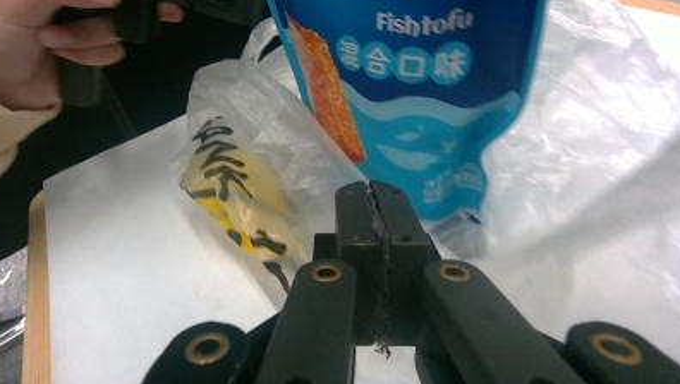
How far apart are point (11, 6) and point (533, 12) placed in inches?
10.48

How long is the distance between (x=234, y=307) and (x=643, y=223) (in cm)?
21.6

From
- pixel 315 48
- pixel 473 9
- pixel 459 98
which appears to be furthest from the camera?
pixel 315 48

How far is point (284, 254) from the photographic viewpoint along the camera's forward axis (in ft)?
0.609

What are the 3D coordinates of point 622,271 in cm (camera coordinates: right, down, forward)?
(13.2, 3.7, 17.4)

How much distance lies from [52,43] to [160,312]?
17.6 centimetres

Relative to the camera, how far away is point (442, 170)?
18.6 centimetres

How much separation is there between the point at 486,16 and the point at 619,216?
0.133 m

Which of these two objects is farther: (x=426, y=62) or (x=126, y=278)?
(x=126, y=278)

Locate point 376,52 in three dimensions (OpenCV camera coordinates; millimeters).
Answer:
(15, -57, 153)

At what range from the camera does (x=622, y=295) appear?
16.8 cm

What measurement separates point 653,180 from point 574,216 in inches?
2.01

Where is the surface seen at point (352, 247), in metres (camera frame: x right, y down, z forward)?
(0.003, 0.012, 0.079)

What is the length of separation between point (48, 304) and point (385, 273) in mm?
254

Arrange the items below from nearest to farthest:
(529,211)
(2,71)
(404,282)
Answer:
1. (404,282)
2. (529,211)
3. (2,71)

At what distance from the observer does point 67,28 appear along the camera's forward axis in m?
0.221

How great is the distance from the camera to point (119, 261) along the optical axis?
0.808ft

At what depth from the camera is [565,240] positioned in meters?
0.190

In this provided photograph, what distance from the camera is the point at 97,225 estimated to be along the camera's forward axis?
0.275 metres

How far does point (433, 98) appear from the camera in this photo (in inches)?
6.20

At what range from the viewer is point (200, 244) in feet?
0.791

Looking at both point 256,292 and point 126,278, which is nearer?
point 256,292

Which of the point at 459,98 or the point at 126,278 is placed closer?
the point at 459,98
